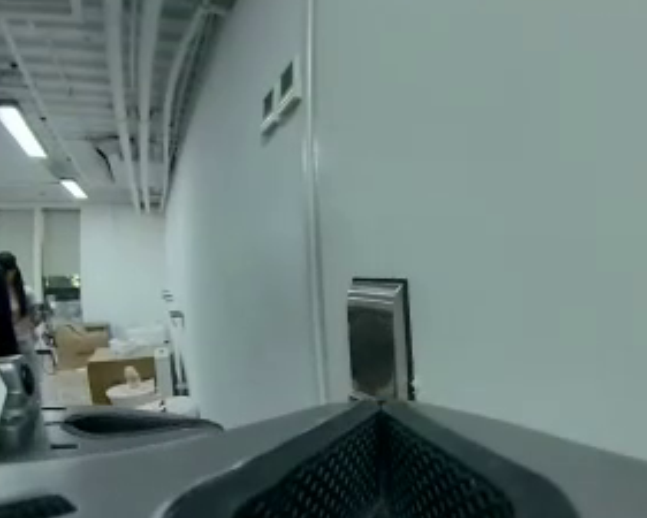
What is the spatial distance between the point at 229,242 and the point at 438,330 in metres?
0.932

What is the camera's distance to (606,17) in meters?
0.118

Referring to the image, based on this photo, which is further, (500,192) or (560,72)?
(500,192)

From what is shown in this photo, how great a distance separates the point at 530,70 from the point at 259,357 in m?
0.794

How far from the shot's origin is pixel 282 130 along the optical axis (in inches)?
25.56

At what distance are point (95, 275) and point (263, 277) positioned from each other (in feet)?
16.782

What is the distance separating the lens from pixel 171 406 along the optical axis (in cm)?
231.4

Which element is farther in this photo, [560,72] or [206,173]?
[206,173]

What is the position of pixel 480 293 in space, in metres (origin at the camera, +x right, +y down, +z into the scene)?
(0.098, 0.023, 0.204)

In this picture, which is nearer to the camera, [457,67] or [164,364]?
[457,67]

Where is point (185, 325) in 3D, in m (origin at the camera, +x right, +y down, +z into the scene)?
(-1.080, 0.522, 2.671)

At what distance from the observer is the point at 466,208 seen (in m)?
0.211

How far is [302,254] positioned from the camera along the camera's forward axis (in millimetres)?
561

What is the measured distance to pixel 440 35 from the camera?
0.218 metres

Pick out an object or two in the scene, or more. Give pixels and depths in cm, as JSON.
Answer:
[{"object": "plate", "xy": [378, 330], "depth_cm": 28.4}]

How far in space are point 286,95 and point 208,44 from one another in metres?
1.468

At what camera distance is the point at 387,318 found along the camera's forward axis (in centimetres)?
27.4

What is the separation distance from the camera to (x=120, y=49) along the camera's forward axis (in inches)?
58.26
